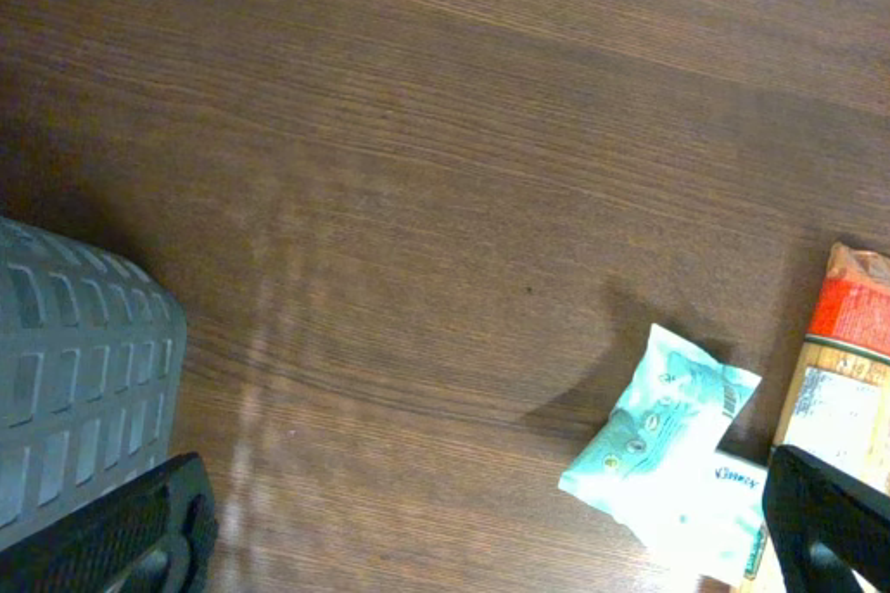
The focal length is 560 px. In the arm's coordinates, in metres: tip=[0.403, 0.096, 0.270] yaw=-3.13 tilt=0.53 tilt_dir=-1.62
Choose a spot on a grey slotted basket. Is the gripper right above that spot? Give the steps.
Grey slotted basket: at (63, 331)
Spot straight below the gripper: (475, 364)
Error right in the image ~ -0.168 m
Error up in the image ~ 0.021 m
Image right, in the arm's axes = (cos(yaw), sin(yaw)) = (cos(-3.13), sin(-3.13)) = (-1.000, -0.012)
Image up, in the arm's axes = (-sin(yaw), cos(yaw)) = (0.012, -1.000)
Move = error right * image right + error up * image up = -0.168 * (-1.000, -0.012) + 0.021 * (0.012, -1.000) = (0.168, -0.019) m
New position = tip + move = (0.403, 0.096) + (0.168, -0.019) = (0.571, 0.077) m
Distance to move = sqrt(0.168**2 + (-0.019)**2) = 0.169 m
Lined up (within 0.02 m)? 0.169 >= 0.02, so no
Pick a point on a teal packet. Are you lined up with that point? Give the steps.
Teal packet: at (638, 472)
Spot straight below the gripper: (475, 364)
Error right in the image ~ 0.098 m
Error up in the image ~ -0.061 m
Image right, in the arm's axes = (cos(yaw), sin(yaw)) = (cos(-3.13), sin(-3.13)) = (-1.000, -0.012)
Image up, in the arm's axes = (-sin(yaw), cos(yaw)) = (0.012, -1.000)
Move = error right * image right + error up * image up = 0.098 * (-1.000, -0.012) + (-0.061) * (0.012, -1.000) = (-0.099, 0.060) m
New position = tip + move = (0.403, 0.096) + (-0.099, 0.060) = (0.304, 0.156) m
Distance to move = sqrt((-0.099)**2 + 0.060**2) = 0.116 m
Lined up (within 0.02 m)? 0.116 >= 0.02, so no
